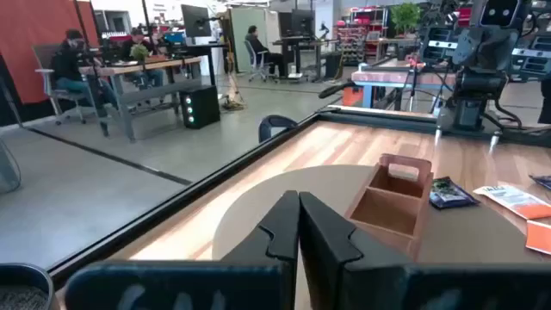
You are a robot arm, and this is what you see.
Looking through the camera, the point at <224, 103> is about 4.48 metres away.
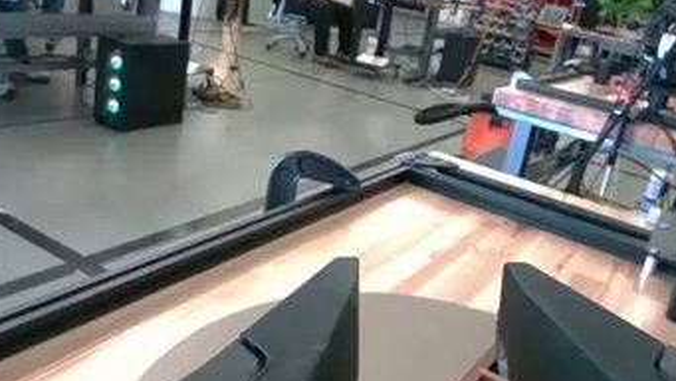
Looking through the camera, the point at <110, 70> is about 3.62 metres away.
